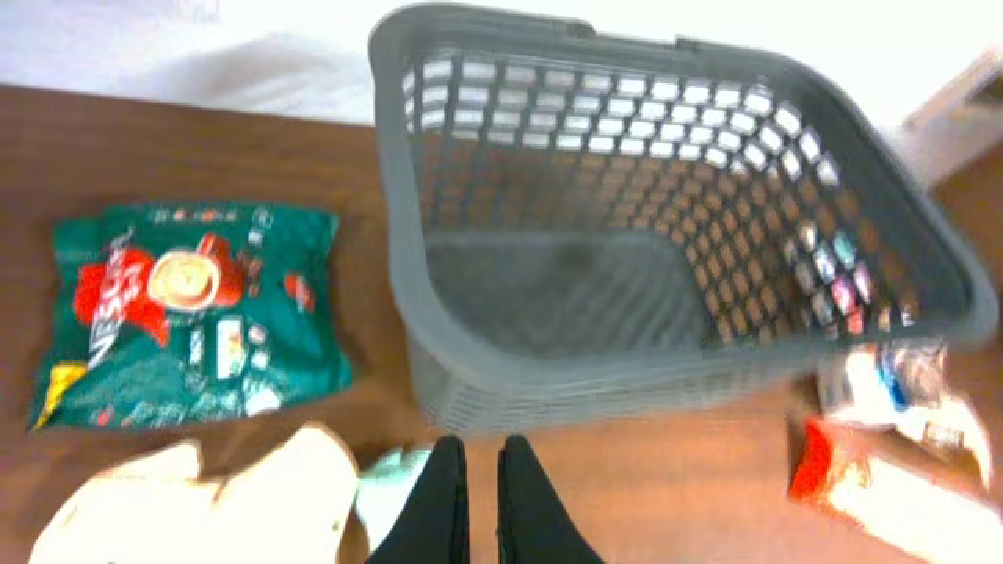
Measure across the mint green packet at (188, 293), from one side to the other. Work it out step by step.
Real size: about 19.8 cm
Opposite edges: (188, 202), (190, 421)
Size in pixels = sqrt((190 - 188)^2 + (421 - 202)^2) = 219 px
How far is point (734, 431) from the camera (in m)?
0.574
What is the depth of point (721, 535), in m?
0.508
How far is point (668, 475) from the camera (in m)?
0.527
